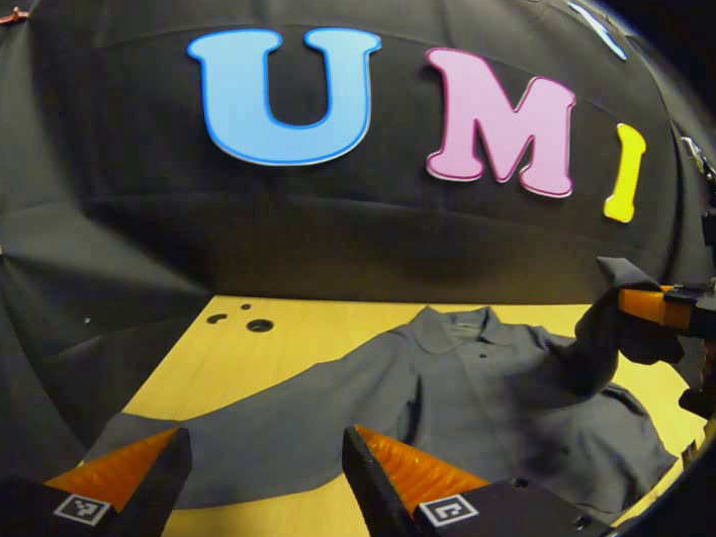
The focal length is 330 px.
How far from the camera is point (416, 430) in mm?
377

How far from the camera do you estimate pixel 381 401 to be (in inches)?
16.17

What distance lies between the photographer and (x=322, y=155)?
1.831ft

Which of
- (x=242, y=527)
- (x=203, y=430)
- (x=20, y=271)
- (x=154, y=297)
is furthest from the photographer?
(x=154, y=297)

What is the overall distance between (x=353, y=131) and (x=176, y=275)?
525 millimetres

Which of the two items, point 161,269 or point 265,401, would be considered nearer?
point 265,401

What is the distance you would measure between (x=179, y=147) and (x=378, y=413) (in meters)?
0.61

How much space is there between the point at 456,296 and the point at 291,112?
0.58 metres

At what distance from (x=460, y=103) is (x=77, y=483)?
0.72m

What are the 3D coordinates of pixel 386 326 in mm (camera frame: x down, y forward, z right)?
(133, 662, 63)

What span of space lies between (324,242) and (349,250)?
0.189 feet

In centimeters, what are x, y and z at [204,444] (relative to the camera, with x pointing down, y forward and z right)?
(23.3, 29.2, -16.4)

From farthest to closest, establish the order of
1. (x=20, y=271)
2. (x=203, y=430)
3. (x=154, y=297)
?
1. (x=154, y=297)
2. (x=20, y=271)
3. (x=203, y=430)

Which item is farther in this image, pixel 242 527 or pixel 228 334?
pixel 228 334

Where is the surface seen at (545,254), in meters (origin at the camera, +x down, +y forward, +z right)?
(-0.047, 0.719, 0.479)

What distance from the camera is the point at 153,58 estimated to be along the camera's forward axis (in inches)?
15.79

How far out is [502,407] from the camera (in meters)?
0.44

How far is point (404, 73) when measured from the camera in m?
0.50

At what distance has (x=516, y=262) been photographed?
28.78 inches

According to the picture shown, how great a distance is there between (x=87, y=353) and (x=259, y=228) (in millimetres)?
519

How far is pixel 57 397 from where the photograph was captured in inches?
16.91

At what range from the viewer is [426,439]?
363mm

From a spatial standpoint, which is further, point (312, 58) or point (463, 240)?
point (463, 240)
